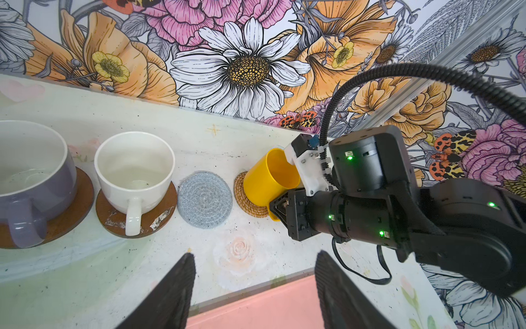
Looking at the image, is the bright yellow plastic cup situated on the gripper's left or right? right
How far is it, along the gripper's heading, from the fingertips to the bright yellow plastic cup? 21.2 cm
